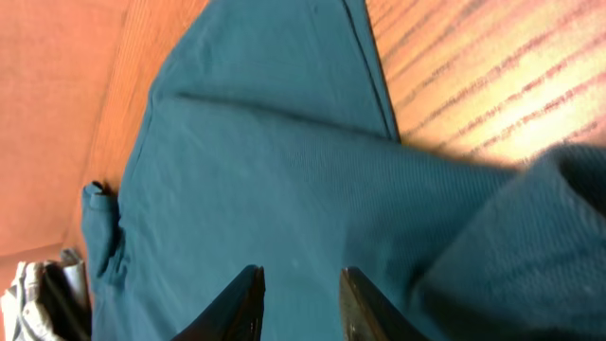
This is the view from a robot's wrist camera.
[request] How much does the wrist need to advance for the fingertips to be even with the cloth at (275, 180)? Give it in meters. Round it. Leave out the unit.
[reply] 0.09
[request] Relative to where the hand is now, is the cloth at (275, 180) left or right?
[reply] left
